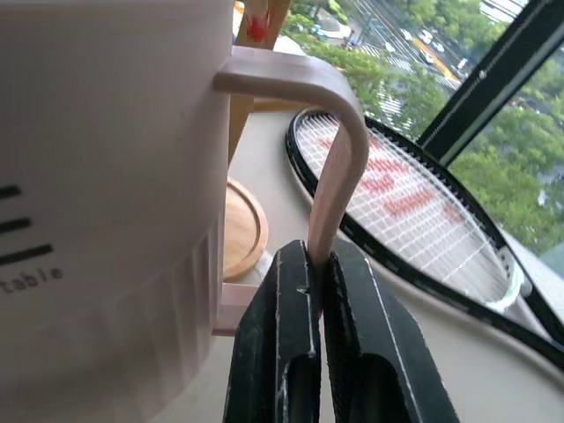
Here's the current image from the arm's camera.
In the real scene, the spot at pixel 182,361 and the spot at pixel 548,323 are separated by 31 cm, point to point.
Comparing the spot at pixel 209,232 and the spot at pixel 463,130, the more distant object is the spot at pixel 463,130.
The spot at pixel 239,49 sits 7 cm from the camera.
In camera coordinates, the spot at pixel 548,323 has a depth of 29 cm.
